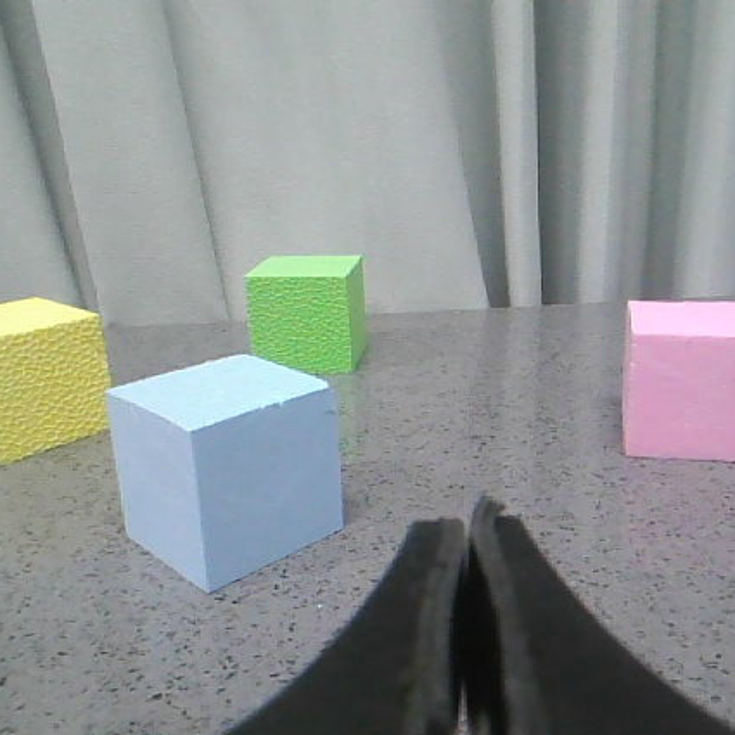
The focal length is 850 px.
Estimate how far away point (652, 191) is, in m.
0.680
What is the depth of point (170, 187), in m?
0.596
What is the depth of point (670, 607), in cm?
28.0
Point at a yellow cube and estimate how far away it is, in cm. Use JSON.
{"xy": [14, 374], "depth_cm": 39.3}
